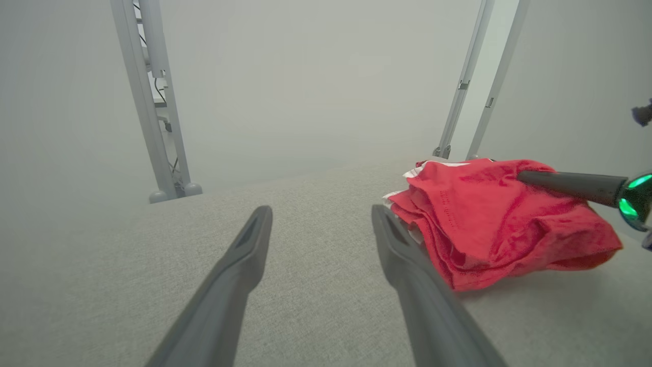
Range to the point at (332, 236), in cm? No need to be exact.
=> About 27cm
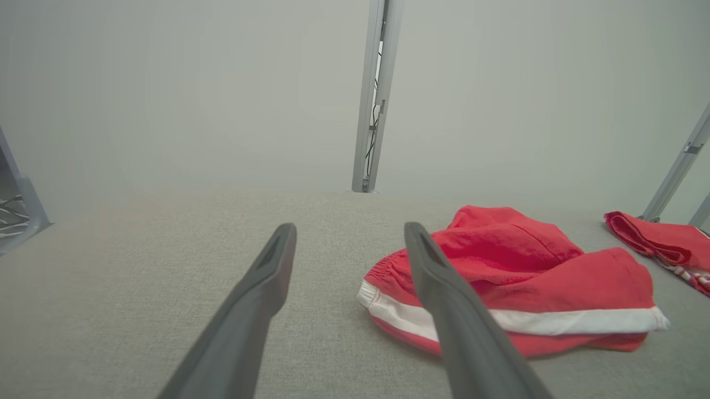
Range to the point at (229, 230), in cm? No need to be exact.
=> About 34cm
